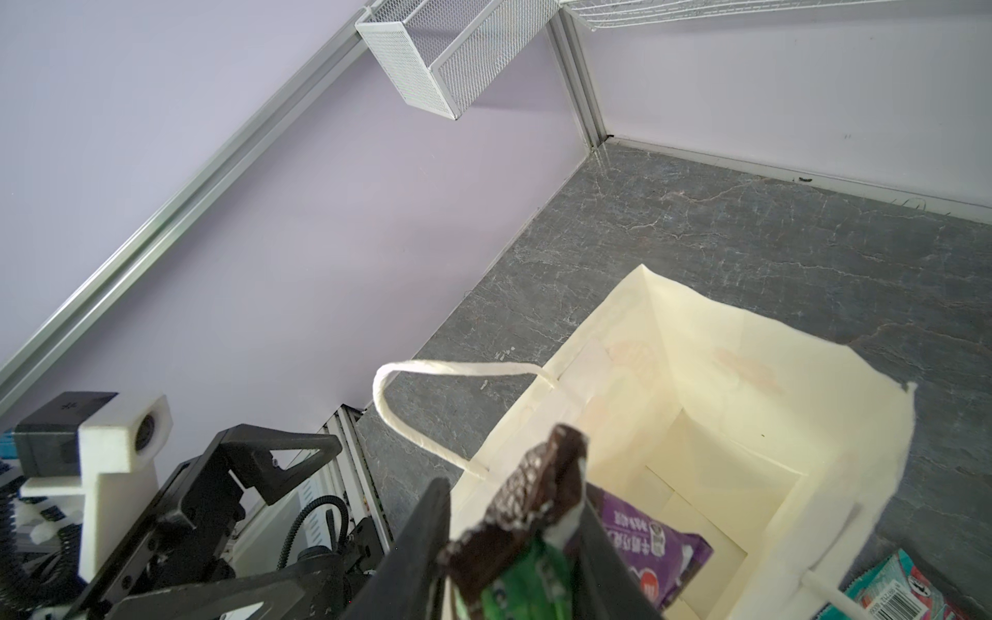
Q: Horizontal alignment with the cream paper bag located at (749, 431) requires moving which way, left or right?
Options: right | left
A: right
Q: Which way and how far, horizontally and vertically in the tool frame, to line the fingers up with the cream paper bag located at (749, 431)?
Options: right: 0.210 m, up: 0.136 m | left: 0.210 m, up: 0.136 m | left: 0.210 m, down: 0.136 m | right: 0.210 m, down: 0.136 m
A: right: 0.210 m, down: 0.136 m
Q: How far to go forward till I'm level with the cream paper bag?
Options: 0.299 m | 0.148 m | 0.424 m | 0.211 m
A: 0.148 m
